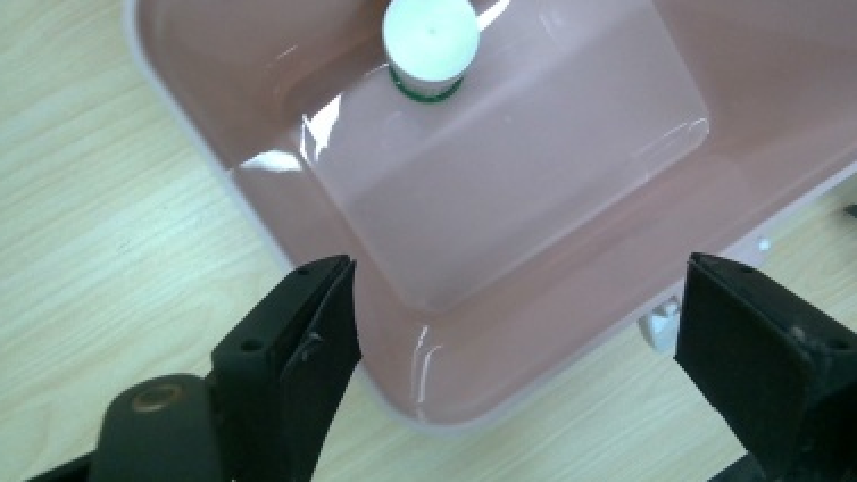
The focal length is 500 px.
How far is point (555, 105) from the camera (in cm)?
26.8
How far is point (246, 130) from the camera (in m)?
0.18
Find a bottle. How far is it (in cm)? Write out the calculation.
Pixel: (430, 39)
Opposite edges: (383, 42), (478, 42)
Size in pixels = 478 - 383 = 95 px
Physical size: about 3.9 cm
Depth = focal length * physical size / size in pixels = 500 * 3.9 / 95 = 20.5 cm
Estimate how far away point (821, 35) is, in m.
0.20
